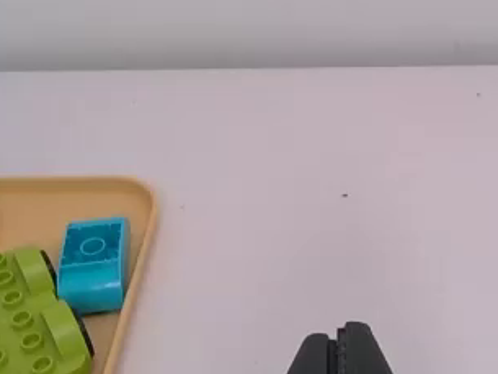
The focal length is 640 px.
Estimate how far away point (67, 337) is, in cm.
28.6
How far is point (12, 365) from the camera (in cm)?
27.6
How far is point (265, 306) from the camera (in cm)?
34.0
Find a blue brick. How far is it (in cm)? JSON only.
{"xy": [93, 260], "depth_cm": 33.3}
